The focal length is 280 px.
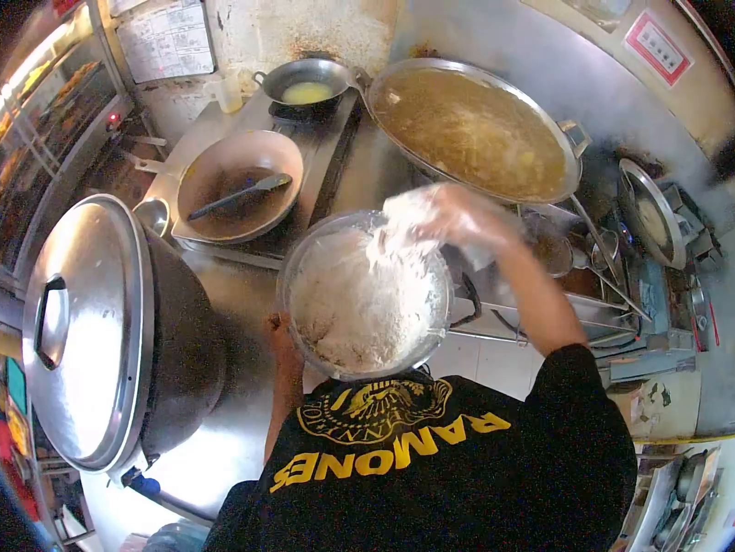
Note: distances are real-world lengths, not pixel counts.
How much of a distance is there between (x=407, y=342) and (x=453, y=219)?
41.0 centimetres

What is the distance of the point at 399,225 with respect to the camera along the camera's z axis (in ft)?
1.250

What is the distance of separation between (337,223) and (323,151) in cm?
26.0

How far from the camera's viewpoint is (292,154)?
60.5 centimetres

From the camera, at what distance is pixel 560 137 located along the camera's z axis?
605 mm

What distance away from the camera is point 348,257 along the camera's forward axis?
701mm

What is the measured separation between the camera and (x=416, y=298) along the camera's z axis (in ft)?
2.310

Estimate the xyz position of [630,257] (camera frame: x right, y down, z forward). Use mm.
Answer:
(1048, -69, 760)

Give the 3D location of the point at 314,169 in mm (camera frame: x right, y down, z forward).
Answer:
(-145, -284, 710)

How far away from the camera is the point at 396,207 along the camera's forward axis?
0.377 m

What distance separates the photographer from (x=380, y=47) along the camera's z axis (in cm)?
70.3

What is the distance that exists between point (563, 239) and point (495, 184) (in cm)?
48.8

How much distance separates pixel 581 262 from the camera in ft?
2.525

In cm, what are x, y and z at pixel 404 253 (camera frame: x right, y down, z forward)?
(5.2, -3.2, 39.8)

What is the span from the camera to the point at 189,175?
537 millimetres
